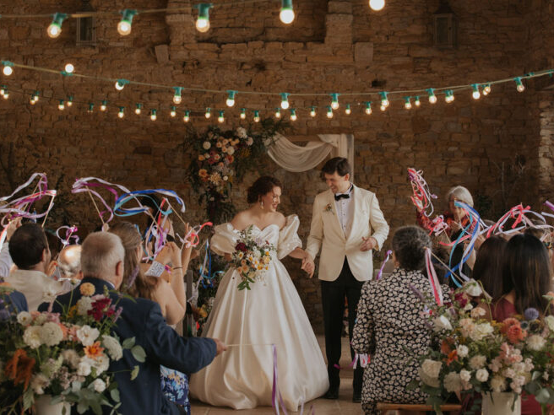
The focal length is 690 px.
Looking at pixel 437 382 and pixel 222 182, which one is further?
pixel 222 182

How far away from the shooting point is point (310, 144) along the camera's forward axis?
29.7ft

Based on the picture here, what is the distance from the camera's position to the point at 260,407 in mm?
5079

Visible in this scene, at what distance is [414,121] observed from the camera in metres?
9.42

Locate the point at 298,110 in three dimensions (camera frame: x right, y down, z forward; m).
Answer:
(0.30, -1.33, 9.46)

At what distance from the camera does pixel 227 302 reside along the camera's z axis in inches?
208

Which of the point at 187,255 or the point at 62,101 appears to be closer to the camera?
the point at 187,255

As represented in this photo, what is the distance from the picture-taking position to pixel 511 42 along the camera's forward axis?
9279mm

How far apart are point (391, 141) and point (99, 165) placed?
403 centimetres

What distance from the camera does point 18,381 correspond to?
2.38 meters

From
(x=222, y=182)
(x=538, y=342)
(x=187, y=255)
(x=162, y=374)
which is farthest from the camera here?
(x=222, y=182)

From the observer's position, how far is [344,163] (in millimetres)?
5565

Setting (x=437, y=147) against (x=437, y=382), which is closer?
(x=437, y=382)

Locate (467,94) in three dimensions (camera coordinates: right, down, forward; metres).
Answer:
(2.61, -1.54, 9.40)

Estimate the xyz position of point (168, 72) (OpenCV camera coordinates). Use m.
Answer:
(-1.49, -1.87, 9.47)

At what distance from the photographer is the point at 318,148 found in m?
9.07

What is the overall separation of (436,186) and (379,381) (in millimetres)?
6161

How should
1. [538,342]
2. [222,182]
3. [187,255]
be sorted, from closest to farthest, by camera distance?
1. [538,342]
2. [187,255]
3. [222,182]

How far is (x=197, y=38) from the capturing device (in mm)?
9480

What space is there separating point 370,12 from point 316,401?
19.6 ft

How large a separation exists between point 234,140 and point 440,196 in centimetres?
292

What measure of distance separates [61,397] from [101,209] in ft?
24.1

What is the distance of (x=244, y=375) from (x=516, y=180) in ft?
17.7
